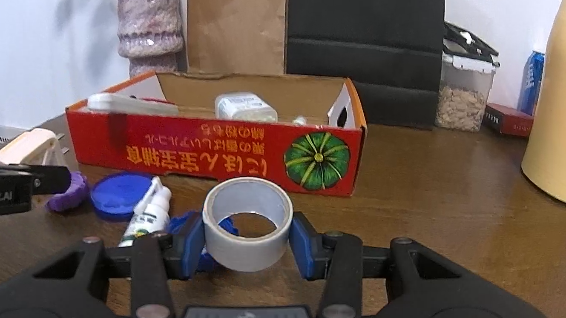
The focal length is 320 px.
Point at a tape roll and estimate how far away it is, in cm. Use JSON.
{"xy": [236, 196], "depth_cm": 15.3}
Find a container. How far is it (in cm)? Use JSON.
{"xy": [470, 63], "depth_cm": 39.6}
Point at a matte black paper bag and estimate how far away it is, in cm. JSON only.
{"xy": [366, 13], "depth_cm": 42.8}
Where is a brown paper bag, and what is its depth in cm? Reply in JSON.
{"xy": [236, 4], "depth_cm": 52.3}
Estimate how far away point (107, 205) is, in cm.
25.1
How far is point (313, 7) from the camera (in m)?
0.449
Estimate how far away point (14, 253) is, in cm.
19.8
